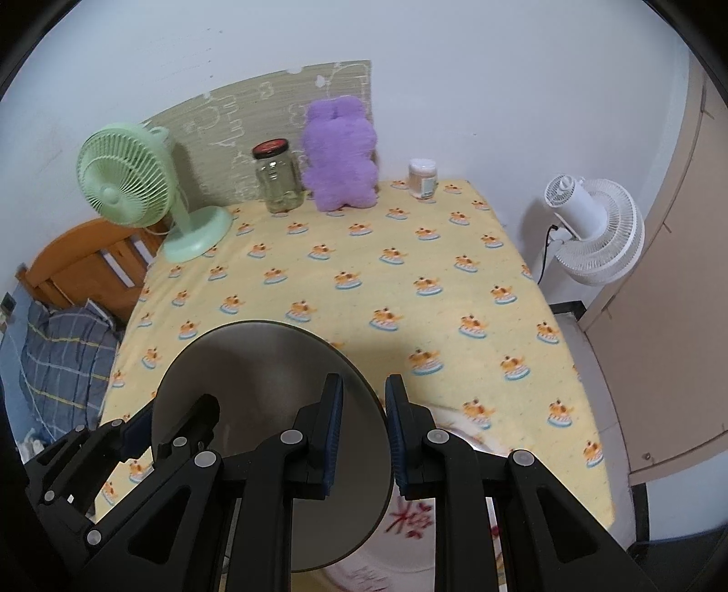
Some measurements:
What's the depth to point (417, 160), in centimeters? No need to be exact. 48
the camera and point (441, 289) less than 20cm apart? no
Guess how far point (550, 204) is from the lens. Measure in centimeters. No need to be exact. 48
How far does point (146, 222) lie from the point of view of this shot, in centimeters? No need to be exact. 37
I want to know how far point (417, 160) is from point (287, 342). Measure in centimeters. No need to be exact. 49
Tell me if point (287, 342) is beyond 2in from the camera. yes
